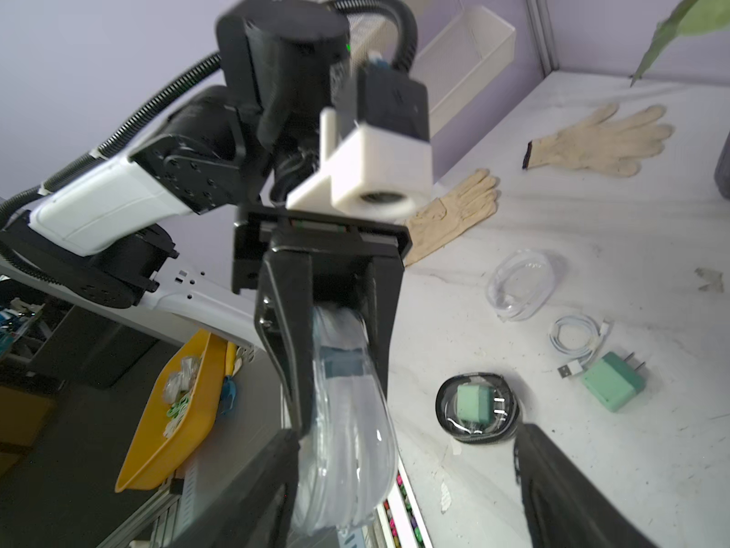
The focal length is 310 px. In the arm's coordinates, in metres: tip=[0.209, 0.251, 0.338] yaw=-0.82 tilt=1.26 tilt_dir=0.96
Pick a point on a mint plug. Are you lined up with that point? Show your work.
Mint plug: at (612, 387)
Going straight down, the gripper lands at: (579, 530)
Offset right in the image: about 0.075 m
Offset up in the image: about 0.108 m
Image right, in the arm's axes = (cos(yaw), sin(yaw)) = (cos(-0.82), sin(-0.82)) = (0.682, -0.731)
Image up, in the arm's axes = (-sin(yaw), cos(yaw)) = (0.731, 0.682)
Move = offset right * image right + offset up * image up = 0.075 * (0.682, -0.731) + 0.108 * (0.731, 0.682) = (0.130, 0.019) m
Target = tip + move = (0.209, 0.251) + (0.130, 0.019) = (0.339, 0.270) m
Length of the move = sqrt(0.130^2 + 0.019^2) = 0.131 m
Lined up (within 0.02 m)? 0.131 >= 0.02, so no
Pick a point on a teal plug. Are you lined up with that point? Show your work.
Teal plug: at (475, 403)
Going straight down, the gripper lands at: (579, 530)
Offset right in the image: about -0.077 m
Offset up in the image: about 0.118 m
Image right, in the arm's axes = (cos(yaw), sin(yaw)) = (cos(-0.82), sin(-0.82)) = (0.682, -0.731)
Image up, in the arm's axes = (-sin(yaw), cos(yaw)) = (0.731, 0.682)
Move = offset right * image right + offset up * image up = -0.077 * (0.682, -0.731) + 0.118 * (0.731, 0.682) = (0.034, 0.137) m
Target = tip + move = (0.209, 0.251) + (0.034, 0.137) = (0.243, 0.388) m
Length of the move = sqrt(0.034^2 + 0.137^2) = 0.141 m
Lined up (within 0.02 m)? 0.141 >= 0.02, so no
